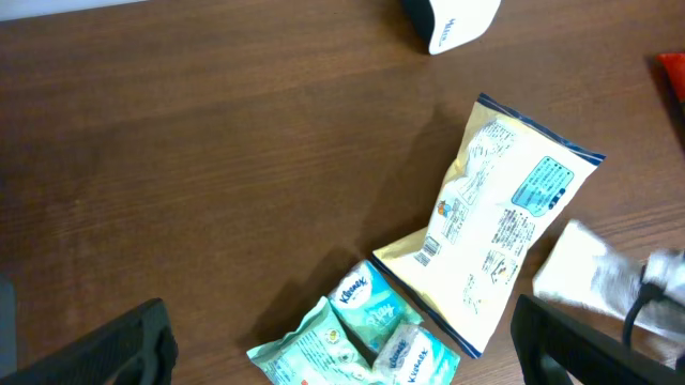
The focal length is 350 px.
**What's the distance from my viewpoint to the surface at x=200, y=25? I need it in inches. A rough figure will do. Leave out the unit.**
16

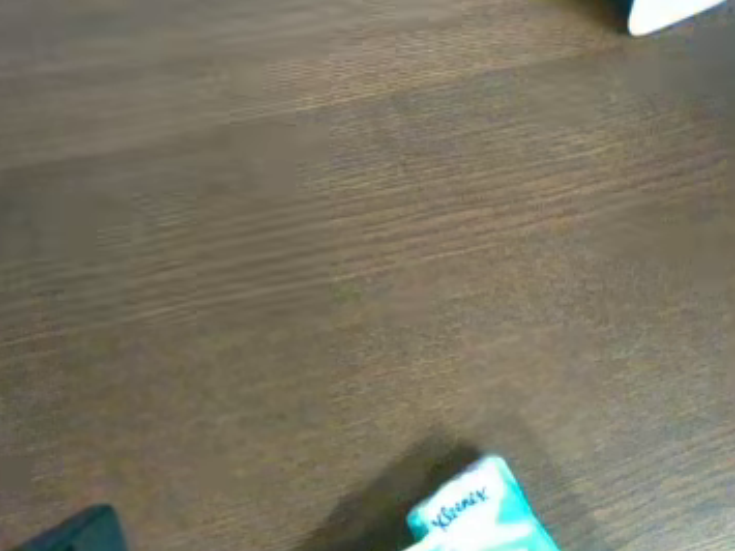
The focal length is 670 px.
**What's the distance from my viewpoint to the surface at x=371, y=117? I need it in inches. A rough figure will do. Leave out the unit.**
16

